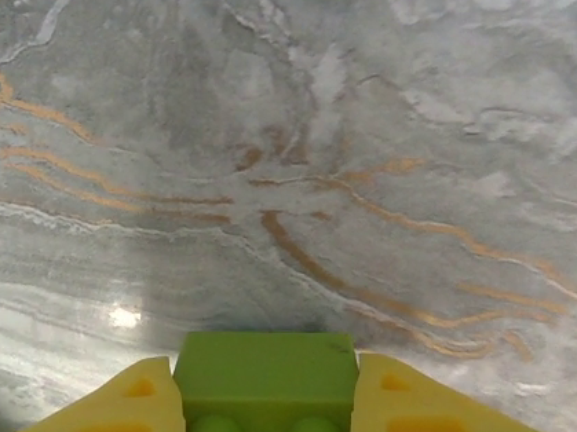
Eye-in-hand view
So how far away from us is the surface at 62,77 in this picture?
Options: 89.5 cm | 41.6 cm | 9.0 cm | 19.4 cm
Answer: 9.0 cm
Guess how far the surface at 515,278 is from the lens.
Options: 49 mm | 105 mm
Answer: 105 mm
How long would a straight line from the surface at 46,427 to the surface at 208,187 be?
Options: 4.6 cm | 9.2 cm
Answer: 4.6 cm
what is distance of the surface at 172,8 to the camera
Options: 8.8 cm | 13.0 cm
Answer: 8.8 cm
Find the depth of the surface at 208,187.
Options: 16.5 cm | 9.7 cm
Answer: 9.7 cm
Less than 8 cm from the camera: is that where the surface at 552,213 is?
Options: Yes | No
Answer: No
